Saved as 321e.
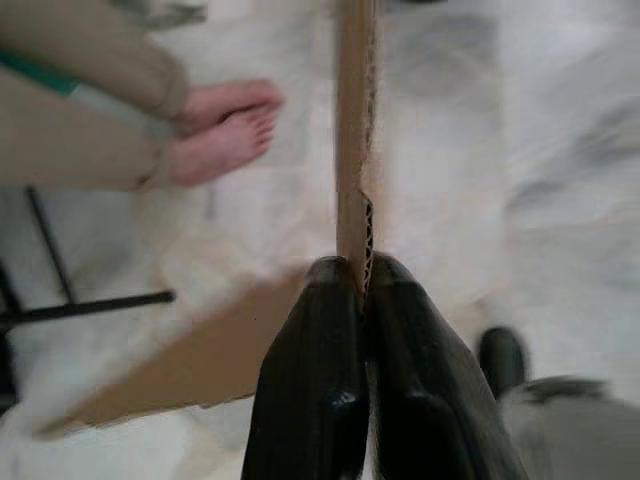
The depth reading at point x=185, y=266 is eighty-two centimetres.
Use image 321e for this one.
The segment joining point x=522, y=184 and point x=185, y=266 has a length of sixty-three centimetres.
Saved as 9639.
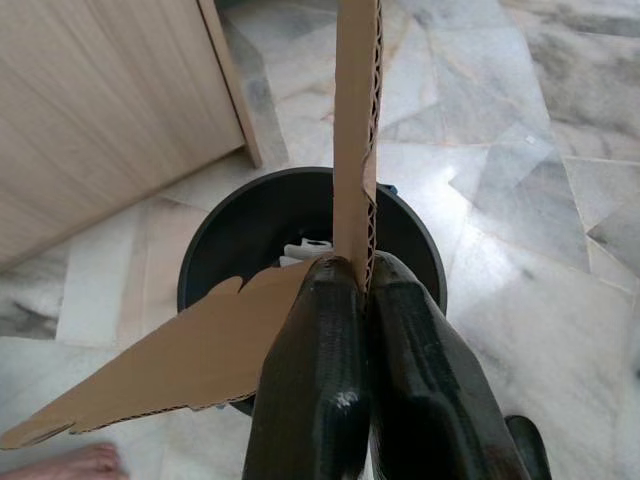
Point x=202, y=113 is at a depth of sixty-one centimetres.
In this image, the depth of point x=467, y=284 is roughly seventy-two centimetres.
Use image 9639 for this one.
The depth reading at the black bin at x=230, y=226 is fifty centimetres.
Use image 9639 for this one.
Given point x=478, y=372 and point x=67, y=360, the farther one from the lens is point x=67, y=360.
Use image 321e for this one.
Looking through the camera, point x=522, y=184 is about sixty-four centimetres away.
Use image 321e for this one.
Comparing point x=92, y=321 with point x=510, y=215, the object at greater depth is point x=92, y=321.
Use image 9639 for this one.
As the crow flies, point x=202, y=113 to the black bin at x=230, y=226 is twenty-two centimetres.
